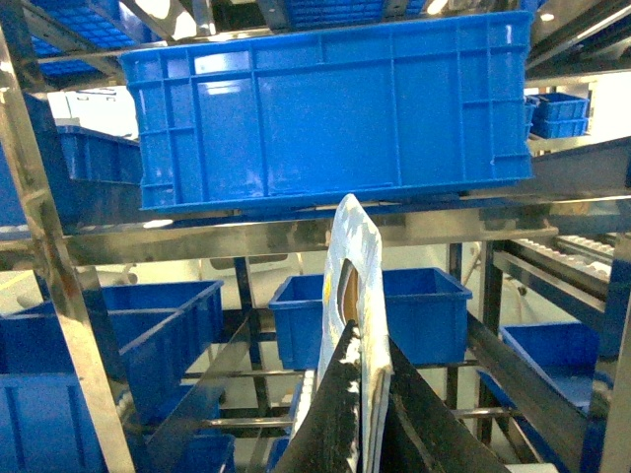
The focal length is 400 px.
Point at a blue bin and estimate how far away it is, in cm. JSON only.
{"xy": [301, 118], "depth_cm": 41.1}
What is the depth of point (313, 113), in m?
0.410
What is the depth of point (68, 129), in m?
0.710
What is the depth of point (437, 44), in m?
0.395
